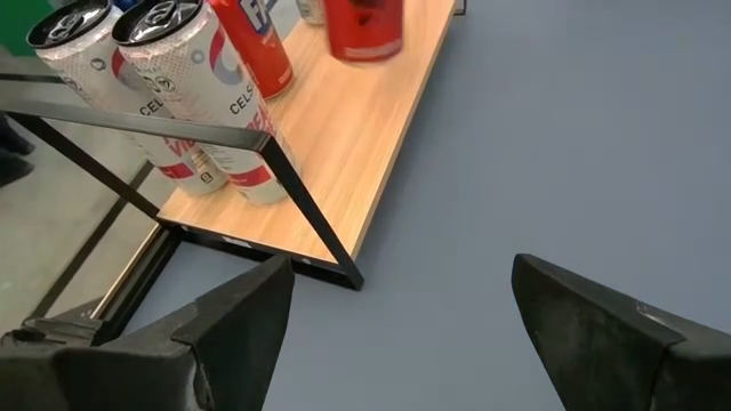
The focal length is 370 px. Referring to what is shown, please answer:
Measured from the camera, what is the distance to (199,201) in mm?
339

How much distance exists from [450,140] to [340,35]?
0.153 meters

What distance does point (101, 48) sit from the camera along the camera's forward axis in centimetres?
22.2

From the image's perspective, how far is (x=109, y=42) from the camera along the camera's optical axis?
225 mm

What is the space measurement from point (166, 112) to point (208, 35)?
9.0 cm

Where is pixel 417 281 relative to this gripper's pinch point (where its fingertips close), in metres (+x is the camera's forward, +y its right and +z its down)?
(0.188, 0.029, 0.039)

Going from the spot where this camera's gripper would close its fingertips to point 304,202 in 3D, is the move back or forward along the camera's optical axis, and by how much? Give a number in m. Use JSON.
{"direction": "forward", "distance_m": 0.092}

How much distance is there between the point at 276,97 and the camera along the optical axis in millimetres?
407

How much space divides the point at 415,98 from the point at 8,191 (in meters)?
2.335

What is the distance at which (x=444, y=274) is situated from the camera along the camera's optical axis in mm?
296

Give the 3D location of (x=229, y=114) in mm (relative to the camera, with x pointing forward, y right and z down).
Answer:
(236, -90, -61)

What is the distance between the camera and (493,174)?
0.344m

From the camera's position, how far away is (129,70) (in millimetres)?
239

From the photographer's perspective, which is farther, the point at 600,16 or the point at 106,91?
the point at 600,16

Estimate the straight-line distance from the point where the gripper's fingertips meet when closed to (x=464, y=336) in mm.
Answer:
181

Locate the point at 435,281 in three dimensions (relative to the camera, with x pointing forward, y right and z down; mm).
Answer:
(295, 53, 58)

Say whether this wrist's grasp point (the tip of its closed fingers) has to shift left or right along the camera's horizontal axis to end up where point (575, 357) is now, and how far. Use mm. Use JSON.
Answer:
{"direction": "right", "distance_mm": 35}

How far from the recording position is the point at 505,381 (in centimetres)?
24.2

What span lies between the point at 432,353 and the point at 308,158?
196 millimetres

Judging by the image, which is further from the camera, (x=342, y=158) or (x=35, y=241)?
(x=35, y=241)

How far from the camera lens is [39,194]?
174.9cm

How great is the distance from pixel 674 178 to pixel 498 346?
208mm

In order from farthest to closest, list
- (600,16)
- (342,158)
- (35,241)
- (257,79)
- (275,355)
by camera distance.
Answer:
(35,241) → (600,16) → (257,79) → (342,158) → (275,355)

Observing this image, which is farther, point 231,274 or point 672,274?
point 231,274

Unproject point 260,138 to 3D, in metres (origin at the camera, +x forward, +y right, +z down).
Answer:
(0.162, -0.047, -0.031)

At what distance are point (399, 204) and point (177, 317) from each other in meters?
0.286

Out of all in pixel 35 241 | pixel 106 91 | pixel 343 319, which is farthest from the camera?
pixel 35 241
